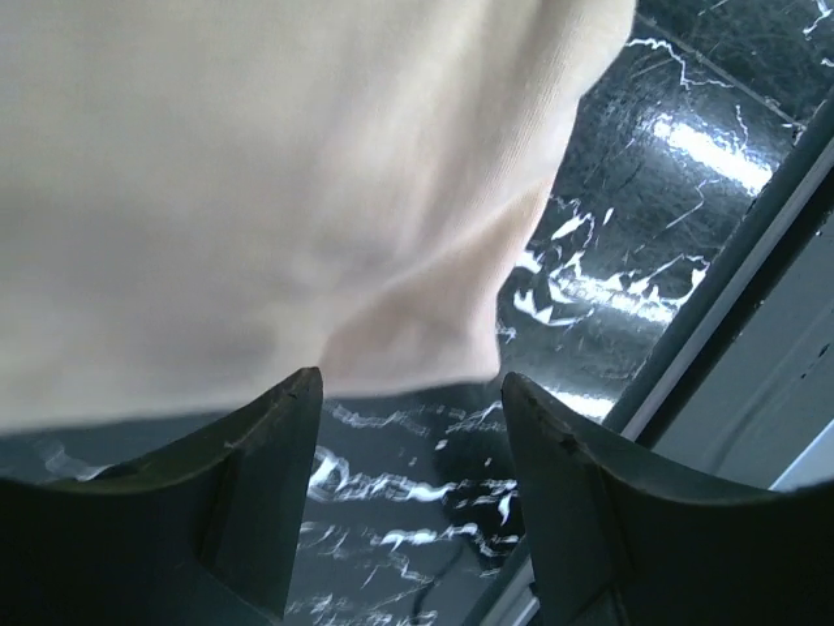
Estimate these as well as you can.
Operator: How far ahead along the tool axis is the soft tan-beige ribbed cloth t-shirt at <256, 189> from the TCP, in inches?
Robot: around 0.6 inches
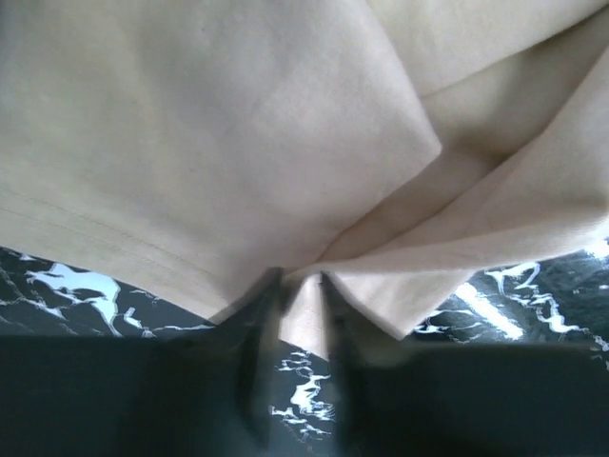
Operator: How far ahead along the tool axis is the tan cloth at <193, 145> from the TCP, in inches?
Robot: around 1.3 inches
